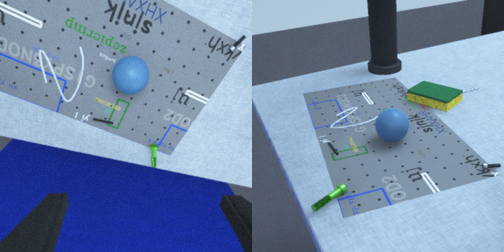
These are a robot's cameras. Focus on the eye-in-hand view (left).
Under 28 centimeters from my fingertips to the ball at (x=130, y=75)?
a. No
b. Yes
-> b
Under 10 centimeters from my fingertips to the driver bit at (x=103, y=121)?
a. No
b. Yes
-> a
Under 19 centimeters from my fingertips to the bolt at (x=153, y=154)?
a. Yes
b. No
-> b
